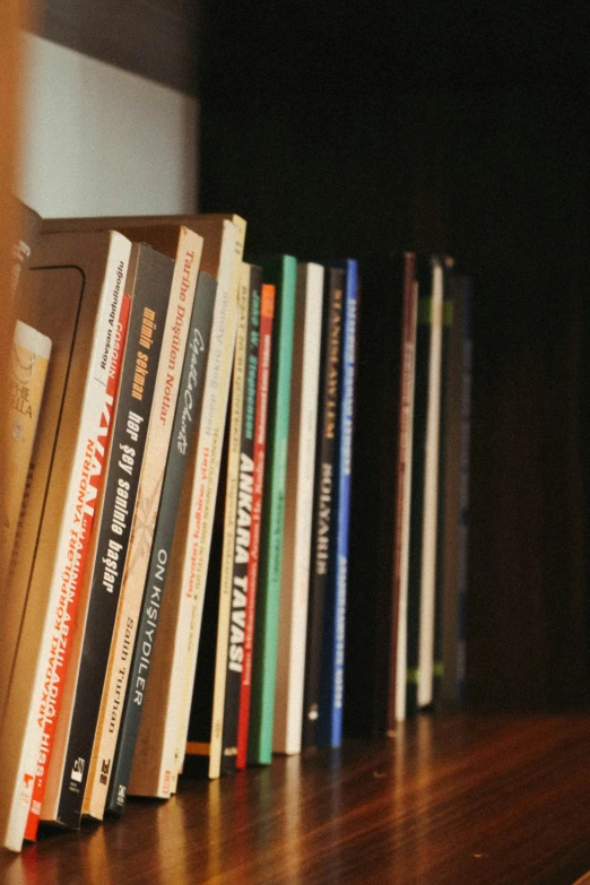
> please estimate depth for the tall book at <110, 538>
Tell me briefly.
About 21.3 in.
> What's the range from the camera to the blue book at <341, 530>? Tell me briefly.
Somewhere near 26.7 in.
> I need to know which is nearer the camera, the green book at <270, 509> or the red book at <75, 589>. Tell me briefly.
Looks like the red book.
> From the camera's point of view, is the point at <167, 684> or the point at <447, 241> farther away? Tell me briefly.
The point at <447, 241> is farther.
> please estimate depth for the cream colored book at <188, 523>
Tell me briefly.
It's about 23.1 in away.
